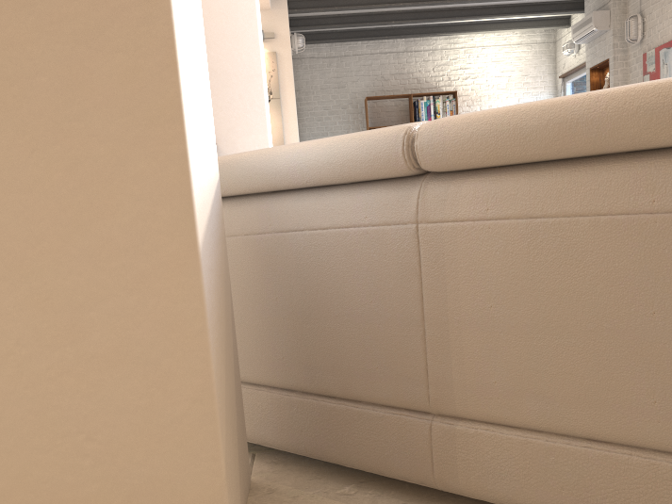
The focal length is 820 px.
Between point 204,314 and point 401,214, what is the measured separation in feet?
1.37

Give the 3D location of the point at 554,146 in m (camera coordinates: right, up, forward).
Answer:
(0.34, 0.16, 1.28)

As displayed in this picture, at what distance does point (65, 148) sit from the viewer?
1.34 meters

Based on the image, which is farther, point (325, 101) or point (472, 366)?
point (325, 101)

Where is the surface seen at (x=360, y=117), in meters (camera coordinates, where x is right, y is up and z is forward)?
(0.37, 1.96, 12.56)

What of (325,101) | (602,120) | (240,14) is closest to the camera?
(602,120)

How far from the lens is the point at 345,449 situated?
171cm

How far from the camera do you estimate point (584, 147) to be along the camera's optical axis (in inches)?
49.0

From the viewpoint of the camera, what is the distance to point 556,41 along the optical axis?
12574 millimetres

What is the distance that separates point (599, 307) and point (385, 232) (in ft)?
1.53

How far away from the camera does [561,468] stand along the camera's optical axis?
4.31ft

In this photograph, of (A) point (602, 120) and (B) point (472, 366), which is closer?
(A) point (602, 120)

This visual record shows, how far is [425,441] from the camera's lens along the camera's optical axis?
1.53m

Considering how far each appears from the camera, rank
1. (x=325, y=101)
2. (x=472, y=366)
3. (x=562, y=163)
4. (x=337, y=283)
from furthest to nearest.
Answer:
(x=325, y=101) > (x=337, y=283) > (x=472, y=366) > (x=562, y=163)

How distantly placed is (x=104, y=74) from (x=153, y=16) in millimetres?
117

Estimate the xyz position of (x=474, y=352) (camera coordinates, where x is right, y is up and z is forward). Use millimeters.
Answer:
(244, -177, 1431)

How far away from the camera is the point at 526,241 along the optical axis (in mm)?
1333

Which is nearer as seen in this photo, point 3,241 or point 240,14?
point 3,241

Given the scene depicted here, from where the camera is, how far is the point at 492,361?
1.40 meters

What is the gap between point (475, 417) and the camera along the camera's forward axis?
4.76ft

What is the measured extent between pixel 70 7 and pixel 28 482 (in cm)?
76

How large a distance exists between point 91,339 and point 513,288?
0.70m

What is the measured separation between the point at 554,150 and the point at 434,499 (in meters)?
0.74
